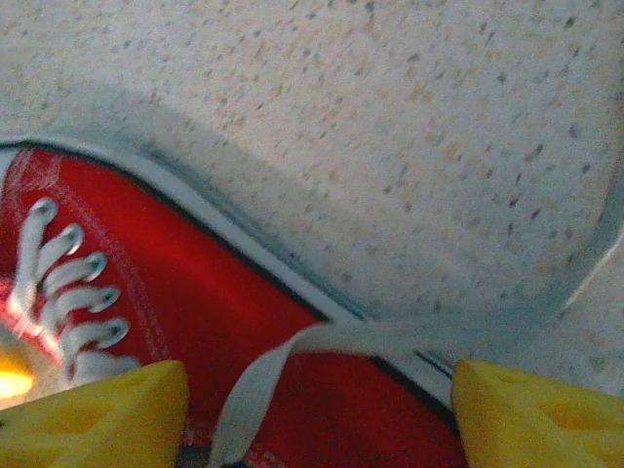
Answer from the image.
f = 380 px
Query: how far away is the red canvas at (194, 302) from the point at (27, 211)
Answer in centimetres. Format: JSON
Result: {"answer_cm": 7.0}
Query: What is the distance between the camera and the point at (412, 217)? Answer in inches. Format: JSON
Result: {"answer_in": 4.7}
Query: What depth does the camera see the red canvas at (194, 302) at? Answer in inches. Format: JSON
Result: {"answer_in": 4.7}
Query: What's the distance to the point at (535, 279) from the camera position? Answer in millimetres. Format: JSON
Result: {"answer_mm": 106}
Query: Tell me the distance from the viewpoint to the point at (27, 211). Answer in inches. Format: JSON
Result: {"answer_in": 5.2}
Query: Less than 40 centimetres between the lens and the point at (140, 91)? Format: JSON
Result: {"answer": true}
